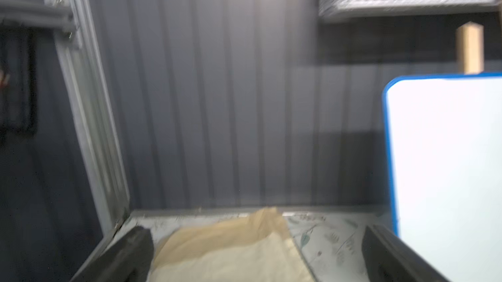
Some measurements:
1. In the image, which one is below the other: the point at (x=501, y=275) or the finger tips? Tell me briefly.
In the image, the point at (x=501, y=275) is below the finger tips.
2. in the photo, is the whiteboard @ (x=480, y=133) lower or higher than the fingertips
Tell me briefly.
The whiteboard @ (x=480, y=133) is higher in the photo.
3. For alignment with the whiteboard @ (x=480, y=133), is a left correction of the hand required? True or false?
false
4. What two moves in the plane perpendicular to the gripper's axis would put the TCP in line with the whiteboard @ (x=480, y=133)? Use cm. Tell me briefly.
Move 23.6 centimeters to the right and 3.8 centimeters down.
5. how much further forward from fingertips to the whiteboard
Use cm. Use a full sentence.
In the pointing direction, the distance still to close between the jaws and the whiteboard is 13.5 centimeters.
